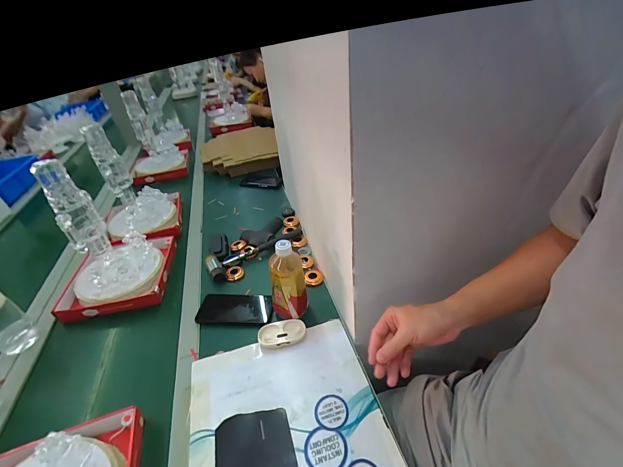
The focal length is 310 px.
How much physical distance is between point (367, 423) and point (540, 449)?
10.38 inches

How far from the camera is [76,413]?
0.700m

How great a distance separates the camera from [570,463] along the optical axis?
8.96 inches

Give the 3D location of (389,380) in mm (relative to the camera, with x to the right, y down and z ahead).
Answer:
(105, 198, 409)

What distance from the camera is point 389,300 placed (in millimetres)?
531

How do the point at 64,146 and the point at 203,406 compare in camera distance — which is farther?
the point at 64,146

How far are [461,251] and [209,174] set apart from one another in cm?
84.9

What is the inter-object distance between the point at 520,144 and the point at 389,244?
234mm

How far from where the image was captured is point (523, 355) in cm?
32.1

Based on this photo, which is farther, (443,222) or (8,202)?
(8,202)

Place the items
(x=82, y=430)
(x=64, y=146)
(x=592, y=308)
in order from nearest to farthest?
1. (x=592, y=308)
2. (x=82, y=430)
3. (x=64, y=146)

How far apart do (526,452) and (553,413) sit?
46 millimetres

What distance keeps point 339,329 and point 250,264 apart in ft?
0.946

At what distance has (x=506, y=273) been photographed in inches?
15.74

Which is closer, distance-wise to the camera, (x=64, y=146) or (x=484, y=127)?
(x=484, y=127)

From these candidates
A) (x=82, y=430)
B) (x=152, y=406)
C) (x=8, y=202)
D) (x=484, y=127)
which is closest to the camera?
(x=484, y=127)

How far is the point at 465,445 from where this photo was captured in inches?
14.67

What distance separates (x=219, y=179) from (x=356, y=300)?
0.741 m

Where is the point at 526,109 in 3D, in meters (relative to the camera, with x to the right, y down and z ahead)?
(0.293, -0.169, 0.416)

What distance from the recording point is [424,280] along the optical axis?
0.530 metres

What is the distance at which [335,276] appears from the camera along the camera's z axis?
575 millimetres

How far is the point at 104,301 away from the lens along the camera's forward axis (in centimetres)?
67.0

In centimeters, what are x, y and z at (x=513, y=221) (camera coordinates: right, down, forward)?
(33.6, -2.0, 50.8)
